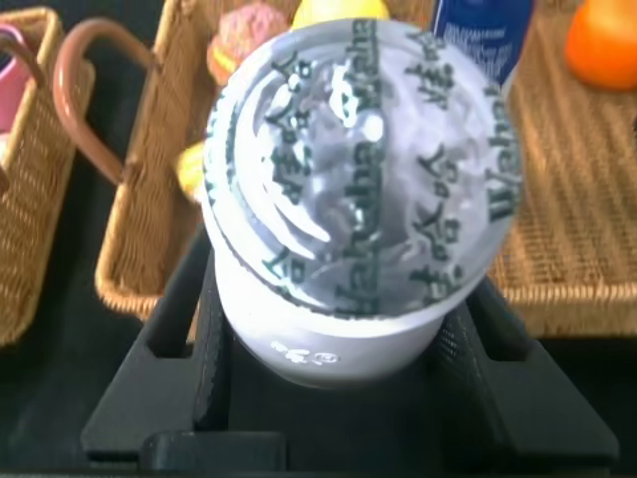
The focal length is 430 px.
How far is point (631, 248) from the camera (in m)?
0.269
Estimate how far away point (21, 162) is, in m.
0.328
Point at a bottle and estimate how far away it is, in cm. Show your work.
Pixel: (482, 25)
Edges: (431, 23), (522, 49)
Size in pixels = sqrt((522 - 431)^2 + (49 - 23)^2) = 95 px
Real size ≈ 4.4 cm
Distance from the camera = focal length * real size / size in pixels = 430 * 4.4 / 95 = 19.9 cm
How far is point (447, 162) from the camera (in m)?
0.073
